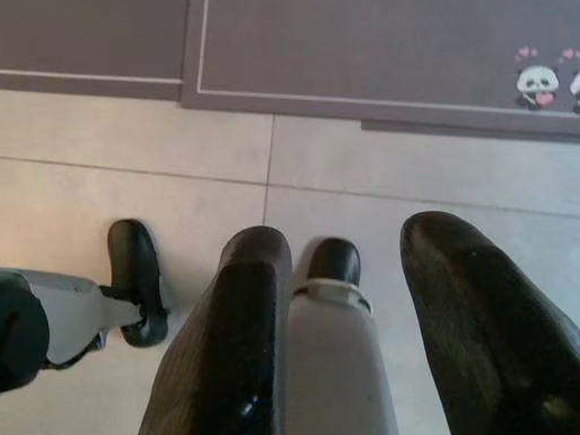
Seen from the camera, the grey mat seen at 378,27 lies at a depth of 61.7 cm.
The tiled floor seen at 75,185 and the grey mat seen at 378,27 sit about 50.1 cm from each other.
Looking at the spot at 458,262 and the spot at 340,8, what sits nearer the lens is the spot at 458,262.
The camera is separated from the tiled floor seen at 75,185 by 69.2 cm.
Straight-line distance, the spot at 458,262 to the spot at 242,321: 3.7 cm.
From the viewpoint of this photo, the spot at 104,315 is 52.7 cm away.
